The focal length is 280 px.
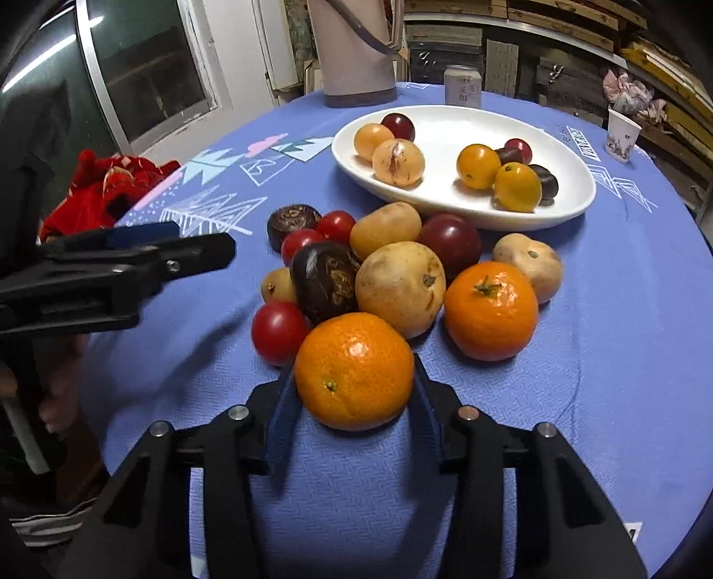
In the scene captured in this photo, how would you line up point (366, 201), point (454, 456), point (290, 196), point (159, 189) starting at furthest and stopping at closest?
1. point (159, 189)
2. point (290, 196)
3. point (366, 201)
4. point (454, 456)

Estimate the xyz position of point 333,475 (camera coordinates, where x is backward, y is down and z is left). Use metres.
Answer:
(-0.099, 0.079, 0.008)

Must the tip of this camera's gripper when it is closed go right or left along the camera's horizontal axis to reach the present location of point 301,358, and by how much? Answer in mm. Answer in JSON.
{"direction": "left", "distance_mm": 21}

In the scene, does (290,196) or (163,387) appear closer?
(163,387)

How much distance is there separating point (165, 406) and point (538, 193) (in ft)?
0.937

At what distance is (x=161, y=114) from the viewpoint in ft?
2.956

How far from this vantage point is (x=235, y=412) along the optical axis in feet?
0.246

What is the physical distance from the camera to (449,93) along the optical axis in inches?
13.77

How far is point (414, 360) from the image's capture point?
108 mm

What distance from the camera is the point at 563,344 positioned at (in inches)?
4.62

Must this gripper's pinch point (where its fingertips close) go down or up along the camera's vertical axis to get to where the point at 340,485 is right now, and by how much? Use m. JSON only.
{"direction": "down", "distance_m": 0.046}

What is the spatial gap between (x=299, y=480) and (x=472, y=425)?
79mm

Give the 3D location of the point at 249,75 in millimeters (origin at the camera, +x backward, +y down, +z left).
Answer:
(-1065, -1200, 566)

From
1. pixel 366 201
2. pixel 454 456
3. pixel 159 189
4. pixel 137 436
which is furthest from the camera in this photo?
pixel 159 189

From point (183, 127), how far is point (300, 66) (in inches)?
32.05

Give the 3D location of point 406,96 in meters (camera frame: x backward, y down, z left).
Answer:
(-0.468, -0.423, -0.117)

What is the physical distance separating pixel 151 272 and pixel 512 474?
170 millimetres

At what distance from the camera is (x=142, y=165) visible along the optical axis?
65.6 cm

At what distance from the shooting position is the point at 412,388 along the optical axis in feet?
0.328

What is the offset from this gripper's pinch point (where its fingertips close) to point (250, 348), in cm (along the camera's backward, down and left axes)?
(-1.7, -0.5, 5.9)

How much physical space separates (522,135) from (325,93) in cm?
42.5

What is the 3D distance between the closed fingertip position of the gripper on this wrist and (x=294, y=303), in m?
0.044

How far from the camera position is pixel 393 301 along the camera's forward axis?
11.4 centimetres

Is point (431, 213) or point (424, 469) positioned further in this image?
point (431, 213)

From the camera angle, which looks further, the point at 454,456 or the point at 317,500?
the point at 317,500

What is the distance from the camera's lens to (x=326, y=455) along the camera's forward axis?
105 mm

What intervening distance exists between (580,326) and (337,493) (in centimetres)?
16.0
